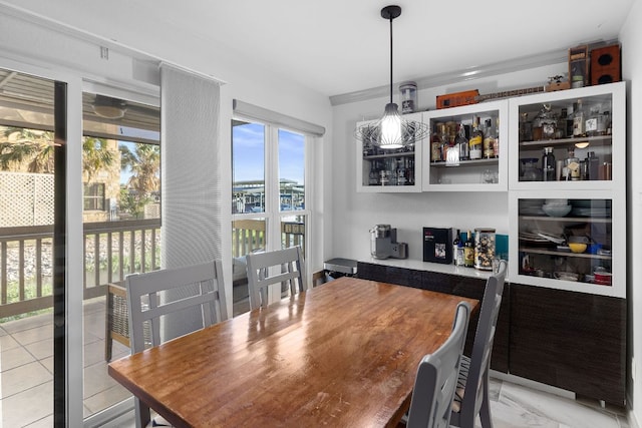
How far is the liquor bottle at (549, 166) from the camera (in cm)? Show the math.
Edges: (549, 146), (548, 181)
Actual size ≈ 24.7 cm
Size in pixels = √((549 - 548)² + (181 - 146)²) = 35 px
Focal length ≈ 340 px
Depth = focal length × actual size / size in pixels = 340 × 24.7 / 35 = 239.9 cm
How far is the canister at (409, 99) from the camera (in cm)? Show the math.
Edges: (407, 81), (410, 113)
Actual size ≈ 29.0 cm
Size in pixels = √((410 - 407)² + (113 - 81)²) = 32 px
Depth = focal length × actual size / size in pixels = 340 × 29.0 / 32 = 308.1 cm
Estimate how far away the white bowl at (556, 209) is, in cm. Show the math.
Edges: (541, 208), (571, 209)
Actual size ≈ 20.8 cm
Size in pixels = √((571 - 541)² + (209 - 208)²) = 30 px
Depth = focal length × actual size / size in pixels = 340 × 20.8 / 30 = 235.7 cm
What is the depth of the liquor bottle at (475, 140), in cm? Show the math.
Edges: (476, 115), (475, 159)
Actual size ≈ 35.3 cm
Size in pixels = √((476 - 475)² + (159 - 115)²) = 44 px
Depth = focal length × actual size / size in pixels = 340 × 35.3 / 44 = 272.8 cm
